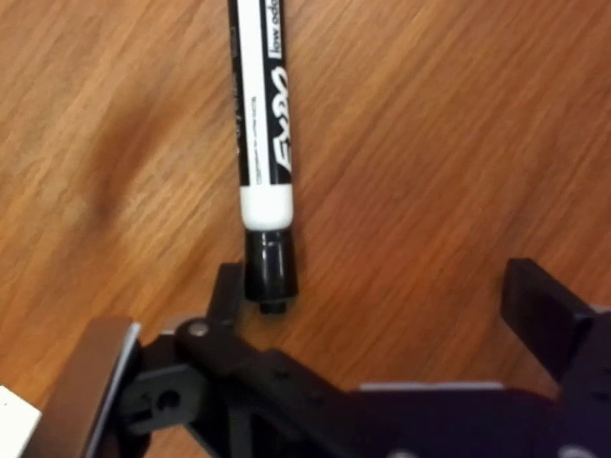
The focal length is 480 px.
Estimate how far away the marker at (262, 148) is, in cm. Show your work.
Real span ≈ 1.6 cm
Edge pixels: (238, 150), (289, 147)
Span in the image = √((289 - 238)² + (150 - 147)²) = 51 px
Depth = focal length · real span / span in the image = 480 · 1.6 / 51 = 15.1 cm
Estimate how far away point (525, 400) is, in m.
0.092
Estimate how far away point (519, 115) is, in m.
0.161
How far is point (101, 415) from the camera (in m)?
0.086
